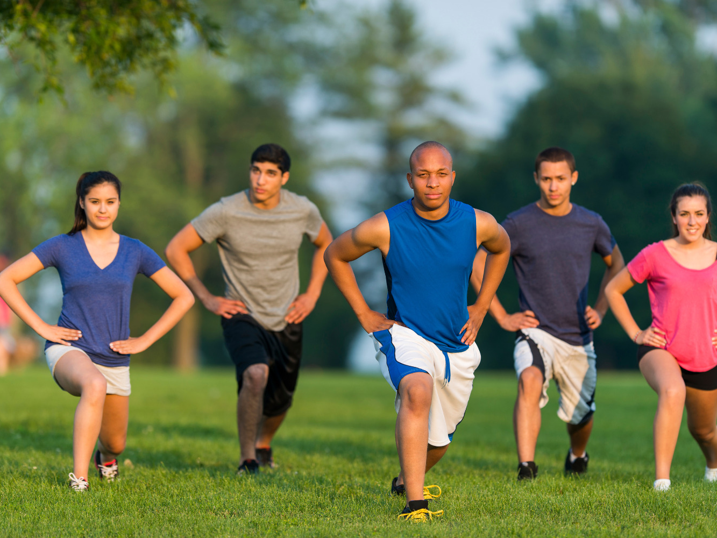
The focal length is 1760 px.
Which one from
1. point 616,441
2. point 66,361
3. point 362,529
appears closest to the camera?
point 362,529

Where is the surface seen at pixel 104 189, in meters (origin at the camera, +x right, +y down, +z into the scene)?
(-1.92, -0.60, 13.32)

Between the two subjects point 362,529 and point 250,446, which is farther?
point 250,446

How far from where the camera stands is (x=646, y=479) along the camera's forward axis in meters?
14.3

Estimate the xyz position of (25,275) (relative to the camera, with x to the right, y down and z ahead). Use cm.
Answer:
(-244, 5, 1291)

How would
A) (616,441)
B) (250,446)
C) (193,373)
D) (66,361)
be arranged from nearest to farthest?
(66,361) < (250,446) < (616,441) < (193,373)

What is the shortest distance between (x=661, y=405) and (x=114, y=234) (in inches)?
173

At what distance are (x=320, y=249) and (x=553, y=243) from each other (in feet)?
10.2

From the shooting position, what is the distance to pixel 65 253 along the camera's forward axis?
1319cm

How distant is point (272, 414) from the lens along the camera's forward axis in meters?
17.0

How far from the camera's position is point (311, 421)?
98.1 ft

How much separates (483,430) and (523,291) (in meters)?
11.4

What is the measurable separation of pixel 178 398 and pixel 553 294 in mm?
21606

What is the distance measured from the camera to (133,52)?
23.5 metres

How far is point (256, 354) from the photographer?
15.8 m

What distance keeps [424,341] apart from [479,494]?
4.96 ft

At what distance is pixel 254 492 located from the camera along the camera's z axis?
12.7 metres

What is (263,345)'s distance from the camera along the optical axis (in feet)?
52.7

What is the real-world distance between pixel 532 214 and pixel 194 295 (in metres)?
3.48

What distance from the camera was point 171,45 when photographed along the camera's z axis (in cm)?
2364

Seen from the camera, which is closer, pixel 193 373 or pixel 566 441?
pixel 566 441

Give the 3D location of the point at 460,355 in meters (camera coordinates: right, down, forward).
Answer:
(0.69, 0.59, 11.94)

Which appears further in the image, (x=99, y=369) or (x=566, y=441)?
(x=566, y=441)
